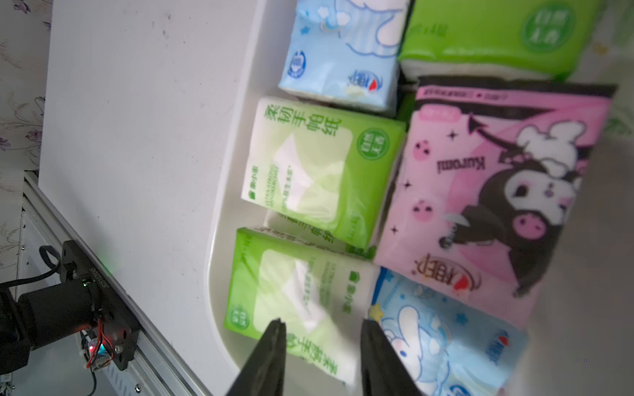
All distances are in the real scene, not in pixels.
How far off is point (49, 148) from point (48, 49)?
0.16 metres

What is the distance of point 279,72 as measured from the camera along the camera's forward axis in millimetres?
119

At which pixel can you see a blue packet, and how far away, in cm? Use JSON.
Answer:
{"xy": [339, 38], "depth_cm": 9.8}

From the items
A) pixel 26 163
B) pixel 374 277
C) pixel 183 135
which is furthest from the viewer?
pixel 26 163

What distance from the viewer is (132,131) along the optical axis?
0.910 ft

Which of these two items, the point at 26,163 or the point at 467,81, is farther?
the point at 26,163

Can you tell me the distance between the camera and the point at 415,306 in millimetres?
117

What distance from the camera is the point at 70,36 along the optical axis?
332 mm

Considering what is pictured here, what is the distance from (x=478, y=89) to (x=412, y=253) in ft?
0.18

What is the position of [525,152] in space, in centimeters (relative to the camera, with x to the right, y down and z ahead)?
(6.3, -1.3, 7.5)

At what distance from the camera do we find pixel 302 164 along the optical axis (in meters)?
0.11

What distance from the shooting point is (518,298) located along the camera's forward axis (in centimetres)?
8.0

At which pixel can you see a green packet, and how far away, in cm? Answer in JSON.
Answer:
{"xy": [292, 286], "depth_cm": 11.3}

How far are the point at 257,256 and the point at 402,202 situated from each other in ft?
0.23

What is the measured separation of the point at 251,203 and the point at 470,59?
109 mm

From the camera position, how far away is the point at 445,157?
3.36 inches

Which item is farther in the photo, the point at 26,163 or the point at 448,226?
the point at 26,163

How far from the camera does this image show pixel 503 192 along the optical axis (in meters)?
0.08

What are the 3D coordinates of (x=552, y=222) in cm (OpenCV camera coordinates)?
(6.9, 0.7, 7.3)

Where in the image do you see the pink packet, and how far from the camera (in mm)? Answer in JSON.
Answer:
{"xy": [499, 187], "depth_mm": 78}
